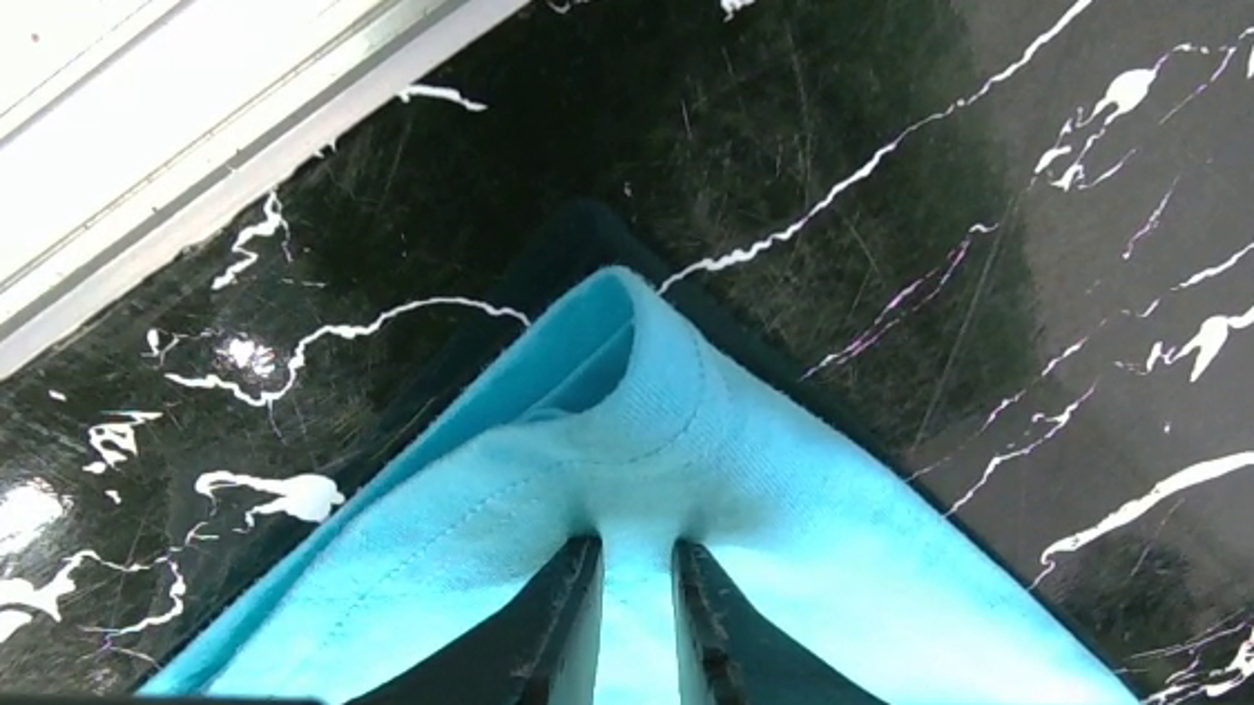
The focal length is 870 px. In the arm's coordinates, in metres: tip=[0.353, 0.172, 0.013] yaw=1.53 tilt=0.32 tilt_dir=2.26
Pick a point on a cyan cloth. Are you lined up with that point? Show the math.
Cyan cloth: pixel (616, 427)
Spot straight below the gripper: (630, 564)
Error right in the image ≈ -0.003 m
Error up in the image ≈ 0.034 m
Image right, in the arm's axes = (cos(yaw), sin(yaw)) = (cos(1.53), sin(1.53)) = (0.041, 0.999)
Image up, in the arm's axes = (-sin(yaw), cos(yaw)) = (-0.999, 0.041)
Move = error right * image right + error up * image up = -0.003 * (0.041, 0.999) + 0.034 * (-0.999, 0.041) = (-0.034, -0.002) m
Target = tip + move = (0.353, 0.172) + (-0.034, -0.002) = (0.319, 0.170) m
Distance to move = sqrt((-0.034)^2 + (-0.002)^2) = 0.034 m
Lined up (within 0.02 m)? 0.034 >= 0.02, so no
